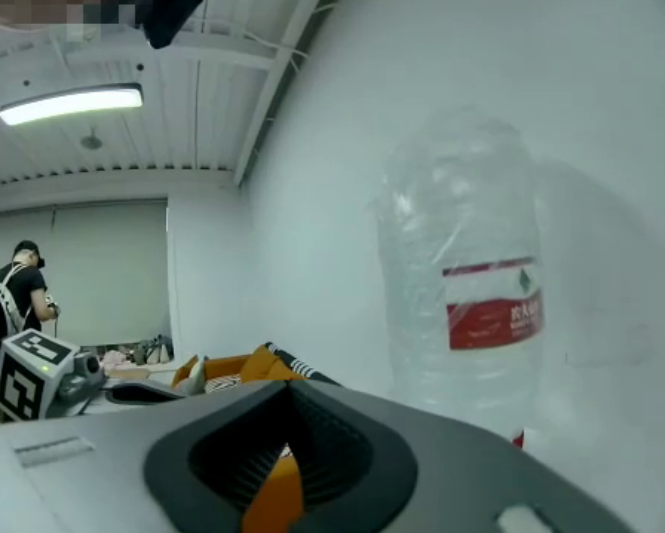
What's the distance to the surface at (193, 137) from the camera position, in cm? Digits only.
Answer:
191
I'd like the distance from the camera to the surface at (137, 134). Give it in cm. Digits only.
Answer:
156
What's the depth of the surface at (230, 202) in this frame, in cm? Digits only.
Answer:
273
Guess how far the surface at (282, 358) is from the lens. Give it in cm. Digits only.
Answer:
164
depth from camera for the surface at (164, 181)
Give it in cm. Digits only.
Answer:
230
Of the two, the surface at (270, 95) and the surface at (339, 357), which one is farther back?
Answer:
surface at (270, 95)
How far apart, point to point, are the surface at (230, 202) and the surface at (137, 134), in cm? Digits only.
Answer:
141
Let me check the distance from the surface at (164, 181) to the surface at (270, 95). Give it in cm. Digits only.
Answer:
192
